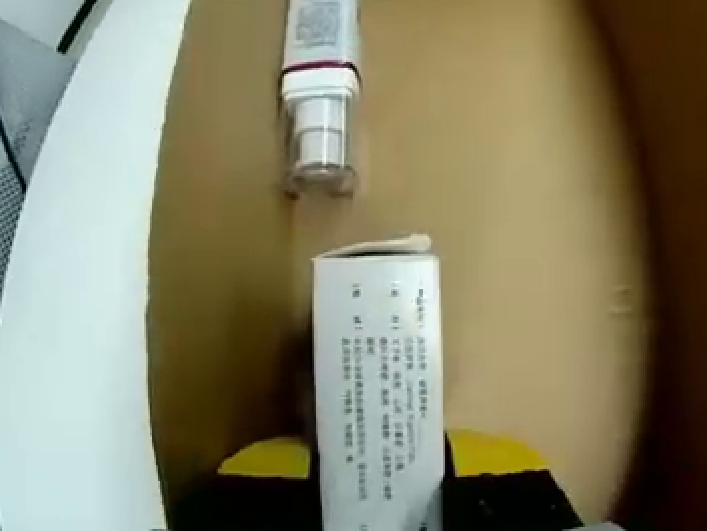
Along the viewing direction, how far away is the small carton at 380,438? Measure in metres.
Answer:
About 0.082 m.
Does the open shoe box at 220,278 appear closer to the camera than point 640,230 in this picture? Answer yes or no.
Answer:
Yes.
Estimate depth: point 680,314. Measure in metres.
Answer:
About 0.119 m.
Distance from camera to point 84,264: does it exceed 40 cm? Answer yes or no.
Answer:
No.
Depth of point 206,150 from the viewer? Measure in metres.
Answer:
About 0.092 m.
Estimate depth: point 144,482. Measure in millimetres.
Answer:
About 151 mm.
